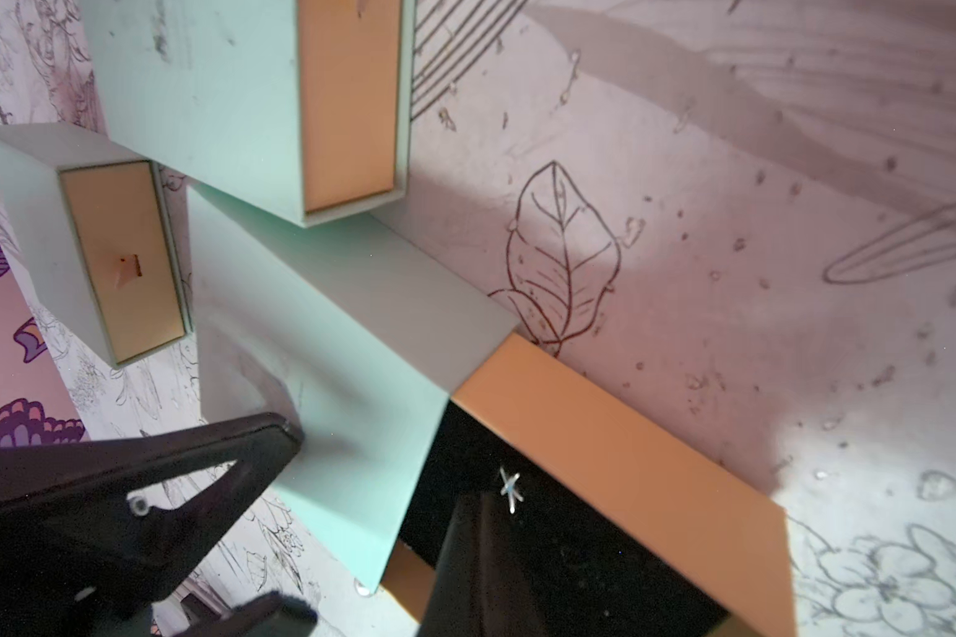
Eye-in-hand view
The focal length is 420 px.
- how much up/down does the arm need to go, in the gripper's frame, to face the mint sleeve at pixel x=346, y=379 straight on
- In the end effector frame, the vertical misalignment between the approach axis and the mint sleeve at pixel x=346, y=379 is 2.1 centimetres up.
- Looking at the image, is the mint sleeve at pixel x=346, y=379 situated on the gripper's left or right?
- To reach the mint sleeve at pixel x=346, y=379, the hand has to go left.
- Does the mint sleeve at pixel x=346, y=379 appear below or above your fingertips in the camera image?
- In the camera image, the mint sleeve at pixel x=346, y=379 is above the fingertips.
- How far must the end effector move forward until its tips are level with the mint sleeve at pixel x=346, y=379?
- Along where the gripper points, the separation between its tips and the mint sleeve at pixel x=346, y=379 is 2.0 centimetres.
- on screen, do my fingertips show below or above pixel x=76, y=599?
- In the image, the fingertips are above pixel x=76, y=599.
